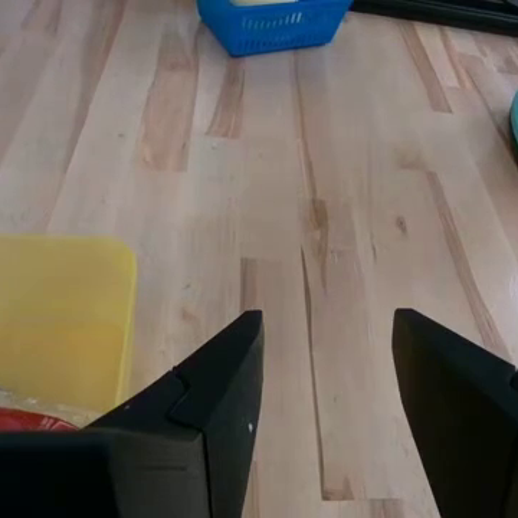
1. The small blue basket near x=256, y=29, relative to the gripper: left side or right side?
left
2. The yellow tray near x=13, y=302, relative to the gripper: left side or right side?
left
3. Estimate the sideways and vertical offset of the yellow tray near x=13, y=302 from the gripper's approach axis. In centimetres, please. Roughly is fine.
17 cm left, 6 cm down
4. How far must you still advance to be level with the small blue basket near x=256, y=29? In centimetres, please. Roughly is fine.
roughly 42 cm
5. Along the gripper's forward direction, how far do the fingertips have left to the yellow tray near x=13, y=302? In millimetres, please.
roughly 138 mm
